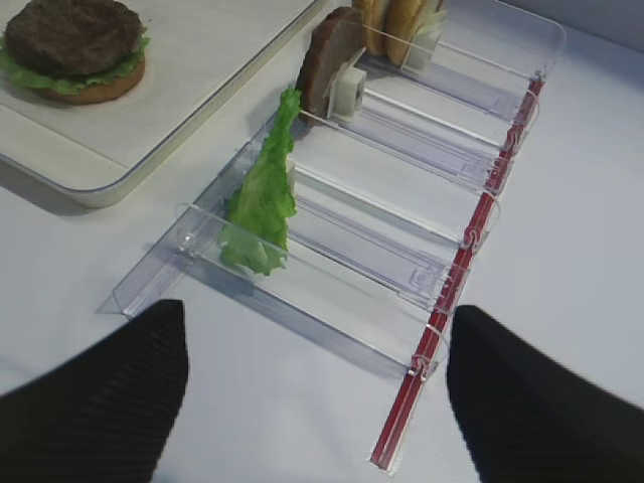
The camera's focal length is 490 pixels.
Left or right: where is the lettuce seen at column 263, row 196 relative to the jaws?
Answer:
left
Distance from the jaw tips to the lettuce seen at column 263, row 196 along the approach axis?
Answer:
15.8 cm
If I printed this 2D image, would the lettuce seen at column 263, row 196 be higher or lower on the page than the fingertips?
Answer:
higher
